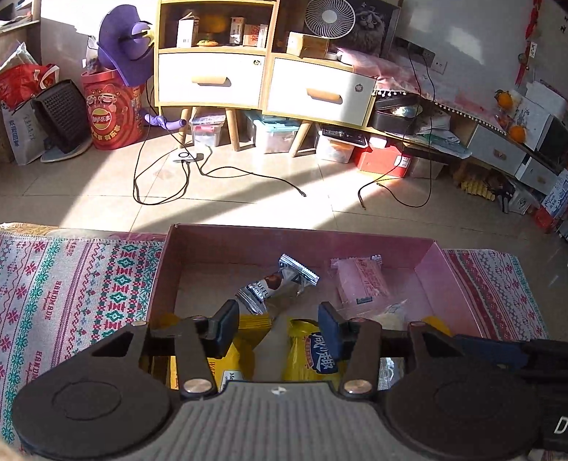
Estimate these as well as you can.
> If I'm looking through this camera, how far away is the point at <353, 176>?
102.9 centimetres
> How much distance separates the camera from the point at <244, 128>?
101.4 centimetres
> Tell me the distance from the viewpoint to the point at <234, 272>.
22.3 centimetres
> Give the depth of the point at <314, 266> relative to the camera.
24.1 centimetres
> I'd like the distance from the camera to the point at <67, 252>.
20.3 centimetres
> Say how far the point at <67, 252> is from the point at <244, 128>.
91.6 centimetres
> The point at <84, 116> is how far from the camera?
88.7 centimetres
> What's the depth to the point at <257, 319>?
16.9 centimetres
